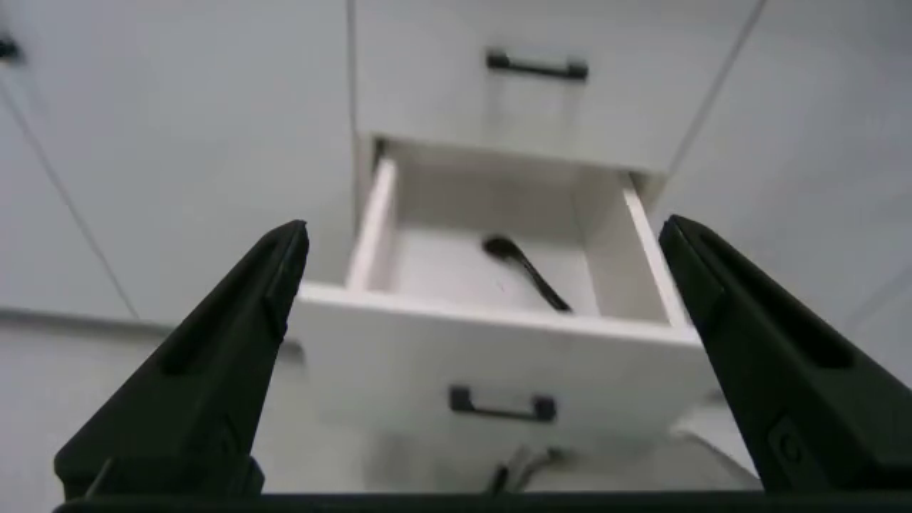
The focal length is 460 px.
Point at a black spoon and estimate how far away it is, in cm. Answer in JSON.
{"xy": [502, 248], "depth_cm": 65.4}
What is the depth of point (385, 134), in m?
0.520
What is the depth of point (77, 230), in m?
0.631
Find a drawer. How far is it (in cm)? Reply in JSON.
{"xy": [613, 118], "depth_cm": 50.0}
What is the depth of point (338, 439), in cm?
79.6
